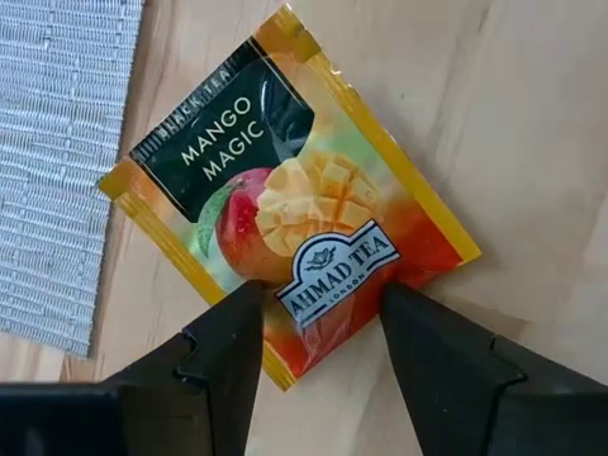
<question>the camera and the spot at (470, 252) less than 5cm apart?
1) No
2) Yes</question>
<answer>1</answer>
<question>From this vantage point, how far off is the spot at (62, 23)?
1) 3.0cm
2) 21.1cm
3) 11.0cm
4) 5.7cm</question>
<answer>3</answer>
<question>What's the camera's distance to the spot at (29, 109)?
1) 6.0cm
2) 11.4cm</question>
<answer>2</answer>
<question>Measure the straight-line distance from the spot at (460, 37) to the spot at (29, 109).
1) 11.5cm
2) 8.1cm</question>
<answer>1</answer>
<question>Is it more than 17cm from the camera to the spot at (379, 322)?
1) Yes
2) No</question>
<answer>2</answer>
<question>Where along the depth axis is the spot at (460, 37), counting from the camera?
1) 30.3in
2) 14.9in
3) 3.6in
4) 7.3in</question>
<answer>3</answer>
